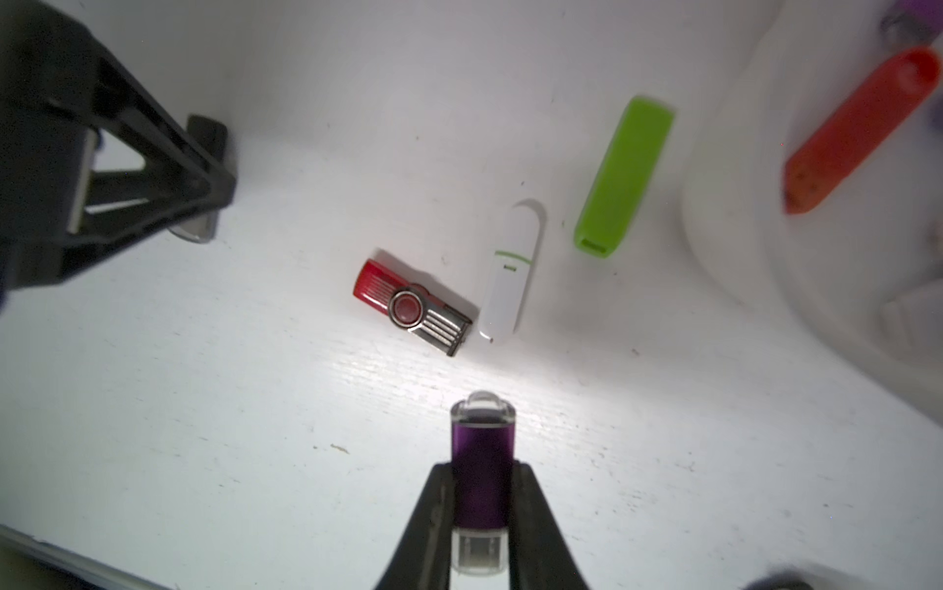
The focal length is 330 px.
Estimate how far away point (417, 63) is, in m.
0.14
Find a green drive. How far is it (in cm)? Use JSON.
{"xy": [622, 174], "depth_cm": 13.2}
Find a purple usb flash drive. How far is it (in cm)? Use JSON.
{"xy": [483, 445], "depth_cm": 8.5}
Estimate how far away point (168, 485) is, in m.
0.18
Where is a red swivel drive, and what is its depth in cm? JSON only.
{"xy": [408, 306], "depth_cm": 14.0}
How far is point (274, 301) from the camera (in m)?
0.16
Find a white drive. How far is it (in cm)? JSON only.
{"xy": [513, 277], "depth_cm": 14.3}
